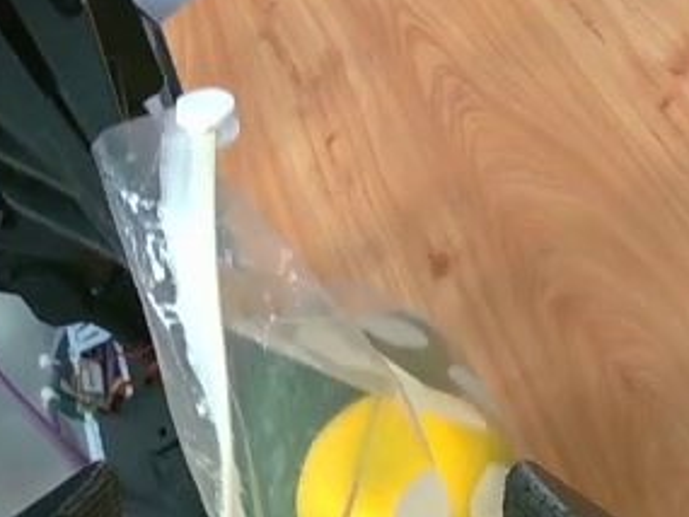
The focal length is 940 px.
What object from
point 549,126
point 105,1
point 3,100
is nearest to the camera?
point 3,100

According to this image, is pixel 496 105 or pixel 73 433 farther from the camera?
pixel 73 433

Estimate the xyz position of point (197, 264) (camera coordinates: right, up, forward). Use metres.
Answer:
(-0.031, -0.002, 0.201)

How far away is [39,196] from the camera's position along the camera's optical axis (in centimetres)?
27.1

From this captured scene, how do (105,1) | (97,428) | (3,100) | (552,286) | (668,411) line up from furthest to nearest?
(97,428) → (552,286) → (668,411) → (105,1) → (3,100)

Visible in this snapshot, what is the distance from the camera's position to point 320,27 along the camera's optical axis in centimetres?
65.9

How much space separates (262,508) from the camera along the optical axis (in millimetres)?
182

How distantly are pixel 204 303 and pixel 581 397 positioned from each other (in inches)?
11.50

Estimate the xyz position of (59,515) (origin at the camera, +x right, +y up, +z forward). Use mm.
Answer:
(-36, -32, 115)

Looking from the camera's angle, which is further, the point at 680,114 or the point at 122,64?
the point at 680,114

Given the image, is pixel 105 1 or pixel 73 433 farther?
pixel 73 433

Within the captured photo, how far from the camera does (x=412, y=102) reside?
58.3 cm

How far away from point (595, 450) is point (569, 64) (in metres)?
0.221

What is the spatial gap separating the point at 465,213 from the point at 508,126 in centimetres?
5.5

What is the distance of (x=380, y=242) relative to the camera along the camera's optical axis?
1.802ft

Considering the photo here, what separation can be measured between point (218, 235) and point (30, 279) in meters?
0.325

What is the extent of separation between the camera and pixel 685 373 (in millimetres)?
424

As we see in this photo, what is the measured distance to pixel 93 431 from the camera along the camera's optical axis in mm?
603

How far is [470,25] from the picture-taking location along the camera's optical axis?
586mm

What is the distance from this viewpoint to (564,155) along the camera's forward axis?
1.669 ft

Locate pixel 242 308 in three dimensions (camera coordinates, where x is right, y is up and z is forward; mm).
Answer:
(-22, -11, 199)

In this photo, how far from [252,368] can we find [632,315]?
0.983 feet

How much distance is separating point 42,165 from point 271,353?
0.095 m
